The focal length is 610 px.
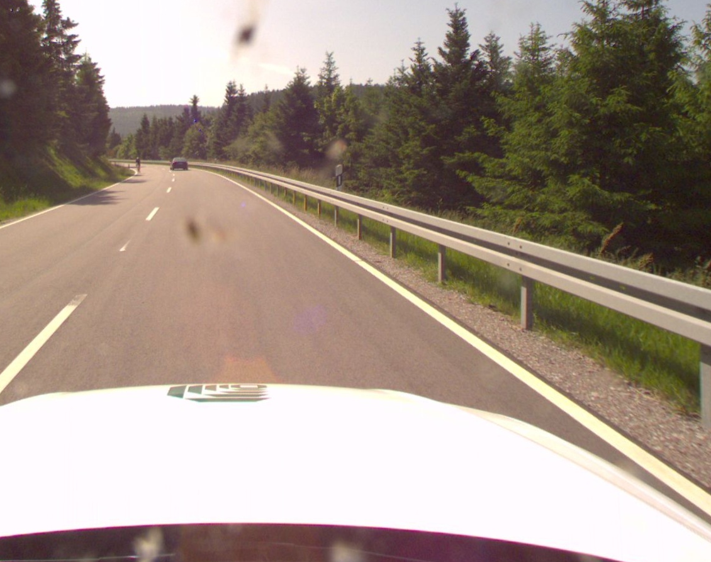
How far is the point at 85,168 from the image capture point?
40686 millimetres

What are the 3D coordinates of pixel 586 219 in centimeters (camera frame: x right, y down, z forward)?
(498, -150, 1546)

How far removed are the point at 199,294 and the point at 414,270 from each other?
3.11 metres

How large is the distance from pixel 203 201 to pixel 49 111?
17.2 m

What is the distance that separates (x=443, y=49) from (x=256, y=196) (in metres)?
12.0

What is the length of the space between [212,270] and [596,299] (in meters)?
4.76

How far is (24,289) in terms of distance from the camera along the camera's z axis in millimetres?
6717

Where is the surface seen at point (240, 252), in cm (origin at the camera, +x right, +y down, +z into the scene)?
(-186, -42, 969)

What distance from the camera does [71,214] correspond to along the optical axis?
1636 cm

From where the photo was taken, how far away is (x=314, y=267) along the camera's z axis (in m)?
8.48

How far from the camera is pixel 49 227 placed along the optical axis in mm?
13121

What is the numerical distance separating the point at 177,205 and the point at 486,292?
13540 mm

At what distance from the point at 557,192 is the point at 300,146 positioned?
115ft

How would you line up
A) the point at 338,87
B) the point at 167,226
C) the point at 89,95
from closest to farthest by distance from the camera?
the point at 167,226
the point at 338,87
the point at 89,95

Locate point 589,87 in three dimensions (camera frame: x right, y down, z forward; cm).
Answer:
(554, -475, 1613)

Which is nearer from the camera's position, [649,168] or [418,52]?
[649,168]

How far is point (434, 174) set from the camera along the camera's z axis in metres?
28.3

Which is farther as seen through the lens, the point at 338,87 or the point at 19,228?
the point at 338,87

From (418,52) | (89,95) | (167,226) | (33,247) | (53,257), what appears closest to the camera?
(53,257)

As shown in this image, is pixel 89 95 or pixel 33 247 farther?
pixel 89 95

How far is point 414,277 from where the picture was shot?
8131mm

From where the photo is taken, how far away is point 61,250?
9655mm

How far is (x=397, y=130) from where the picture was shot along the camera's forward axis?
35.3 m
